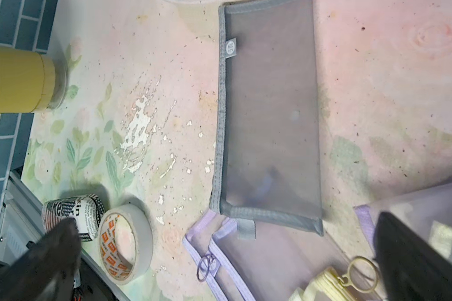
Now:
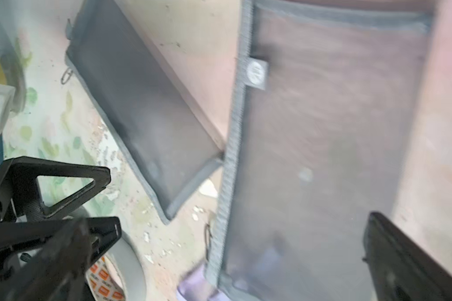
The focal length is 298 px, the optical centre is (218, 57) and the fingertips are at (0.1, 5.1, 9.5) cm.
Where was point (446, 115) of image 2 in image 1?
[379, 60]
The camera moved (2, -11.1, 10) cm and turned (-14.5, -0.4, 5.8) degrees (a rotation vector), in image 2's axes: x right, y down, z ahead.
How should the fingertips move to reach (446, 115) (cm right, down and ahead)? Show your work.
Same point in image 1: (379, 60)
Lens distortion: small
With the camera's turn undone = (379, 60) rotated by (14.5, 0.4, -5.8) degrees = (383, -34)
Disparity in y = -34 − 115 = -149 px
Pixels from centre = -34 − 57 = -91 px
Depth = (focal length × move down − pixels from centre × move ahead) / disparity = (298 × (-11.1) − (-91) × 10) / (-149) = (-3307.8 − (-910)) / (-149) = -2397.8 / (-149) = 16.1 cm
Right of the camera ≈ 12.3 cm
Down from the camera ≈ 2.9 cm
From the fingertips = (right, down, depth) − fingertips = (12.3, 2.9, 16.1) − (0.1, 5.1, 9.5) = (12.2, -2.2, 6.6) cm
Between the fingers? no
